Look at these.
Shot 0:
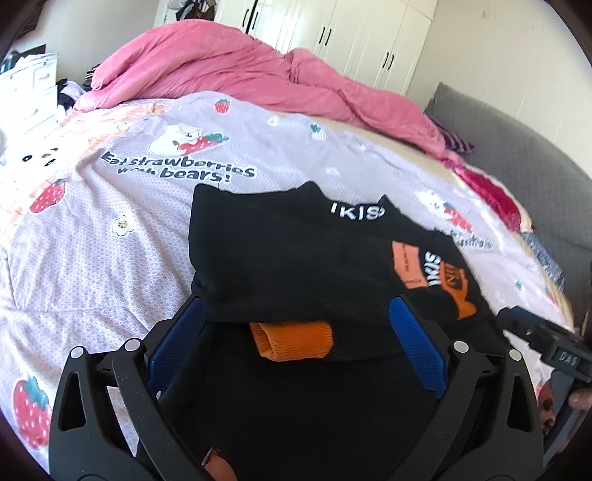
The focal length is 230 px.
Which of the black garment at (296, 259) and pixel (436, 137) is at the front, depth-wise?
Of the two, the black garment at (296, 259) and pixel (436, 137), the one nearest the camera is the black garment at (296, 259).

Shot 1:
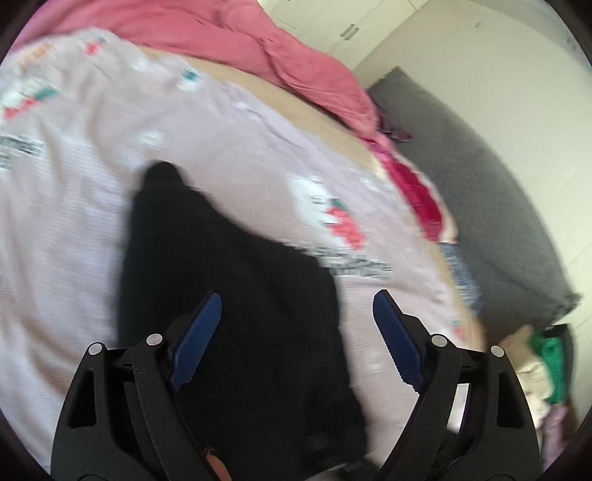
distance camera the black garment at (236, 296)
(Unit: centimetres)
The camera's distance to the black garment at (236, 296) comes out to 15.4 centimetres.

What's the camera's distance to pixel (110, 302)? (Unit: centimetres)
The depth of pixel (110, 302) is 13.0 centimetres.

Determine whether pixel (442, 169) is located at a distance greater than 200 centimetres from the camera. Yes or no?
No

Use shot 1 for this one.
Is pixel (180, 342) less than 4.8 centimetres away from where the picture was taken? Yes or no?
No

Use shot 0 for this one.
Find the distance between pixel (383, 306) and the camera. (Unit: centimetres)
The range from the camera to pixel (383, 306) is 19.1 centimetres.

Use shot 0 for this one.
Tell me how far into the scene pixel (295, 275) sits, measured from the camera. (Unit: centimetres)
In camera coordinates, pixel (295, 275) has a depth of 19.4 centimetres.

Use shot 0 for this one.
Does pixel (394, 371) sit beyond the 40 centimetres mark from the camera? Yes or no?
No

